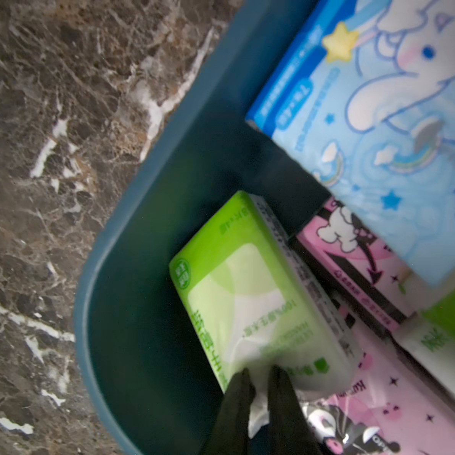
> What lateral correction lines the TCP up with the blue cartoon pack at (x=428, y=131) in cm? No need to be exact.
4 cm right
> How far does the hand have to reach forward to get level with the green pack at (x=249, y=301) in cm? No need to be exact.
Around 1 cm
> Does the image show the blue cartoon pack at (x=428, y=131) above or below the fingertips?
Above
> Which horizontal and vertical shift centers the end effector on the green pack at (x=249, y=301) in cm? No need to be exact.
0 cm left and 3 cm up
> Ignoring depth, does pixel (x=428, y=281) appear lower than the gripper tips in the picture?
No
